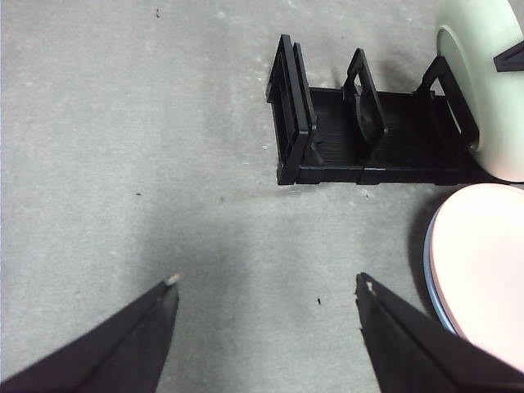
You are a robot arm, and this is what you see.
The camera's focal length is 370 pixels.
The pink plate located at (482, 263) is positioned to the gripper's right.
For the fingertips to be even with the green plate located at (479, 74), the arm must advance 20.2 centimeters.
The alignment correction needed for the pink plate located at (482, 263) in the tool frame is 20.4 centimeters to the right and 11.4 centimeters down.
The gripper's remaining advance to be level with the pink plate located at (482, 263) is 20.8 centimeters.
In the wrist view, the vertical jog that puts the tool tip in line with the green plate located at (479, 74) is 5.8 centimeters up.
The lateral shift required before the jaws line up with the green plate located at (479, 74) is 16.4 centimeters to the right.
